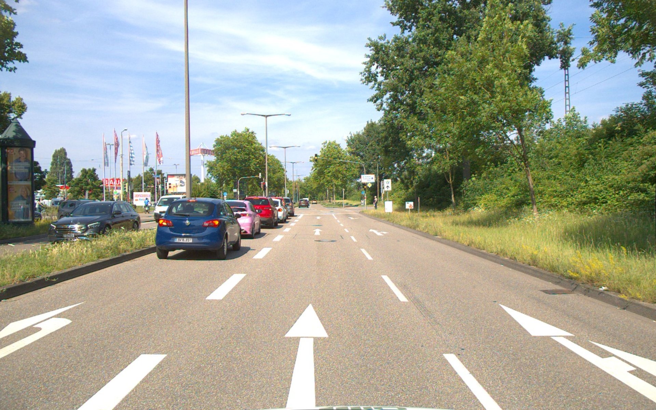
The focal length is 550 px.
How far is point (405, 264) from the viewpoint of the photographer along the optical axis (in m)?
13.1

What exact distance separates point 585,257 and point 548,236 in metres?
2.77

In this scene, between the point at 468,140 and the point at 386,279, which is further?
the point at 468,140

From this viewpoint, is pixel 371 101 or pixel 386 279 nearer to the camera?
pixel 386 279

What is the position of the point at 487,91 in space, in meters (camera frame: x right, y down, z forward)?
(6.44, -4.42, 23.14)

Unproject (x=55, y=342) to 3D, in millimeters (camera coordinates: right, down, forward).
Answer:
(-2918, 1404, 5790)

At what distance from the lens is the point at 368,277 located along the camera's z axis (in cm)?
1087

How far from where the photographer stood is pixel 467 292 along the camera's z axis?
9246 millimetres

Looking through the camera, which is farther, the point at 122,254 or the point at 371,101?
the point at 371,101

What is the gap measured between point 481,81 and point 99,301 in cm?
1682

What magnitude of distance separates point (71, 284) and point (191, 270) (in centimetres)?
253

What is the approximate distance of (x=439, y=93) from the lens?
21923 mm

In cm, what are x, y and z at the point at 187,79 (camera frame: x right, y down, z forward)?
(-624, -499, 2362)

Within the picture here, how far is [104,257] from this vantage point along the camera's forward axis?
40.3 ft

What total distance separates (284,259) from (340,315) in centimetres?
685

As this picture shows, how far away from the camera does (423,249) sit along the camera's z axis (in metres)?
17.0

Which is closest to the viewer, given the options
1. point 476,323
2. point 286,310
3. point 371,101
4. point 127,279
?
point 476,323

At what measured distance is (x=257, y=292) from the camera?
8.96 m

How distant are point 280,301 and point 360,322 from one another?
175cm

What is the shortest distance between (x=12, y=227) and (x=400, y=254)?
61.0 feet

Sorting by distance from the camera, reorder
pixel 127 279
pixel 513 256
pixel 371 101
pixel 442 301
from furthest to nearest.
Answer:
pixel 371 101 > pixel 513 256 > pixel 127 279 > pixel 442 301

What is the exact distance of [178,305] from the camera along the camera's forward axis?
26.0 feet

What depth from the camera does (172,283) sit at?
974 cm
